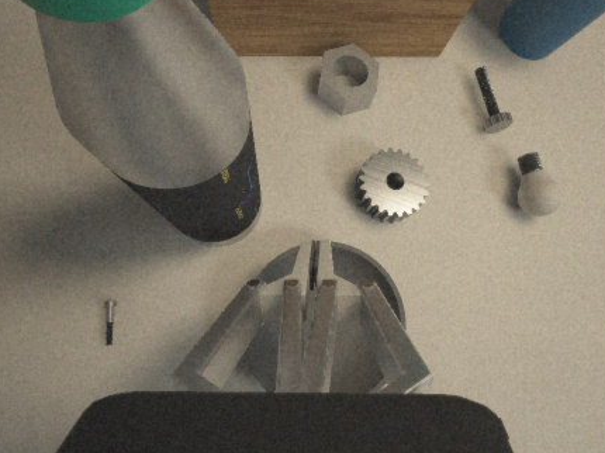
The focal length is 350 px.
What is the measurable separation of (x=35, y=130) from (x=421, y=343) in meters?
0.271

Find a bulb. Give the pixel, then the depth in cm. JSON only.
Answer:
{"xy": [538, 187], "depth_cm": 21.6}

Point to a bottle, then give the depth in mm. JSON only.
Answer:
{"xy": [127, 51], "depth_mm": 78}

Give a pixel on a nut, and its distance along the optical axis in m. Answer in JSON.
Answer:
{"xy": [352, 68], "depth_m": 0.246}

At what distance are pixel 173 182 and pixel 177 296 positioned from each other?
0.113 metres

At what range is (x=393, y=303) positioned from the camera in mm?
199

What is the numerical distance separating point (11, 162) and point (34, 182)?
0.060 ft

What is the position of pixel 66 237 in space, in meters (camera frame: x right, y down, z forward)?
(-0.134, 0.007, 0.214)

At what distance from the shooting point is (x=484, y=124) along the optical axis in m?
0.244

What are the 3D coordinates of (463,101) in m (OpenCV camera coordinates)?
(0.125, -0.095, 0.256)

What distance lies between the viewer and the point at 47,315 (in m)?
0.203

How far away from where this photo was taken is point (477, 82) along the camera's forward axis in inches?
10.30

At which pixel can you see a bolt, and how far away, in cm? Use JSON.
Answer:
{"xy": [110, 320], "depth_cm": 19.9}

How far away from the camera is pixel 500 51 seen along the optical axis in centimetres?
27.1

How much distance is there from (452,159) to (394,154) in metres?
0.054

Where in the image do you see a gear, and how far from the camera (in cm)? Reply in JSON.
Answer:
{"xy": [397, 177], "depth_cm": 22.3}

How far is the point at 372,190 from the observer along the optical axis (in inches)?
8.40

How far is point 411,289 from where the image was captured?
21.8 cm

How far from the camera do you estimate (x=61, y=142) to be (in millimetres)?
228
